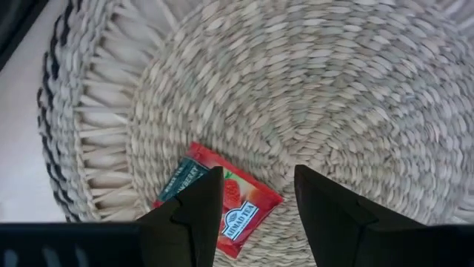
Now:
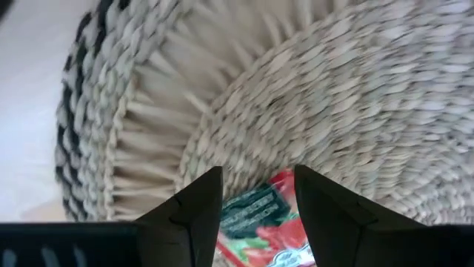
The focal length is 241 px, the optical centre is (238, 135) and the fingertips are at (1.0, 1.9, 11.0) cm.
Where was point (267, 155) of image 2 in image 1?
[179, 138]
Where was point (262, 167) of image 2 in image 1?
[181, 147]
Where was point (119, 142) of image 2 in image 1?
[84, 162]
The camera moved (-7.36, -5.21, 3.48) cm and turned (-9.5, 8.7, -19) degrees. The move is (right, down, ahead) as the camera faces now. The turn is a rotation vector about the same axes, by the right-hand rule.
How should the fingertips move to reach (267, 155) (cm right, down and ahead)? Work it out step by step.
Match in image 1: (179, 138)
Lens distortion: small
Corrected for the turn = (179, 138) rotated by (9.5, -8.7, 19) degrees = (147, 70)
Shift in x = 147 - 267 = -120 px
Pixels from centre = 147 - 238 = -91 px
Depth = (focal length * move right - pixels from centre * move ahead) / shift = (241 * (-7.36) - (-91) * 3.48) / (-120) = (-1773.76 - (-316.68)) / (-120) = -1457.08 / (-120) = 12.1 cm
Right of the camera = (x - centre x) * depth / focal length = (267 - 238) * 12.1 / 241 = 1.5 cm
Down from the camera = (y - centre y) * depth / focal length = (155 - 135) * 12.1 / 241 = 1.0 cm
Offset = (right, down, depth) - fingertips = (1.5, 1.0, 12.1) - (1.0, 1.9, 11.0) = (0.5, -0.9, 1.1) cm
Between the fingers? maybe
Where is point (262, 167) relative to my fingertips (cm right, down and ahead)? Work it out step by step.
Match in image 1: (181, 147)
Lens distortion: small
Corrected for the turn = (181, 147) rotated by (9.5, -8.7, 19) degrees = (146, 80)
Shift in x = 146 - 262 = -116 px
Pixels from centre = 146 - 238 = -92 px
Depth = (focal length * move right - pixels from centre * move ahead) / shift = (241 * (-7.36) - (-92) * 3.48) / (-116) = (-1773.76 - (-320.16)) / (-116) = -1453.6 / (-116) = 12.5 cm
Right of the camera = (x - centre x) * depth / focal length = (262 - 238) * 12.5 / 241 = 1.2 cm
Down from the camera = (y - centre y) * depth / focal length = (167 - 135) * 12.5 / 241 = 1.7 cm
Offset = (right, down, depth) - fingertips = (1.2, 1.7, 12.5) - (1.0, 1.9, 11.0) = (0.2, -0.2, 1.5) cm
Between the fingers? no
